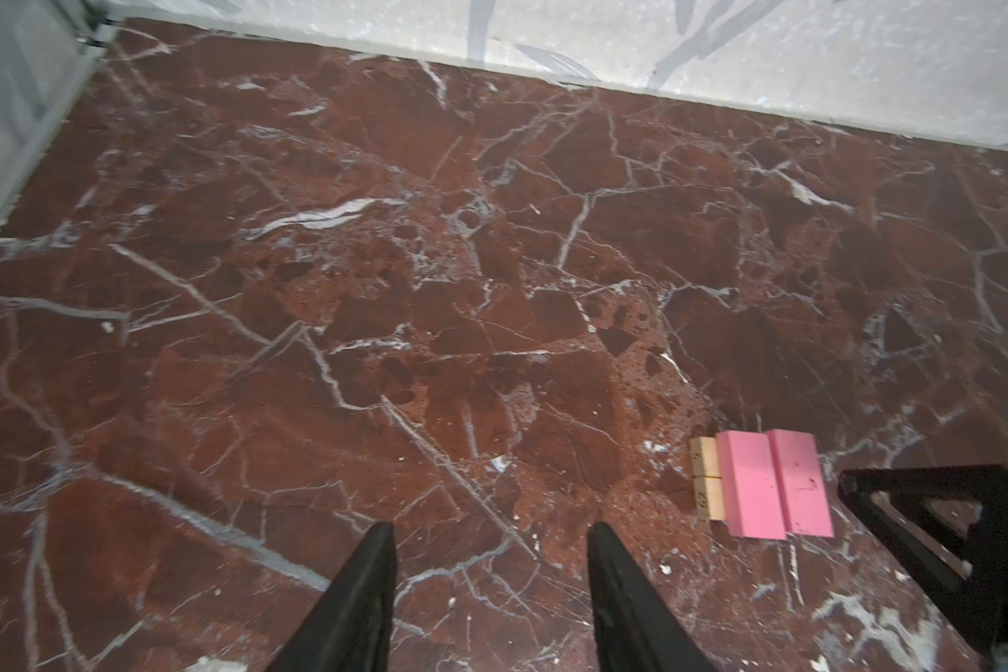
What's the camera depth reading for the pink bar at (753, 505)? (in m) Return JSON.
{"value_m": 0.252}
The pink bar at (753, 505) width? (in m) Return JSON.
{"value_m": 0.035}
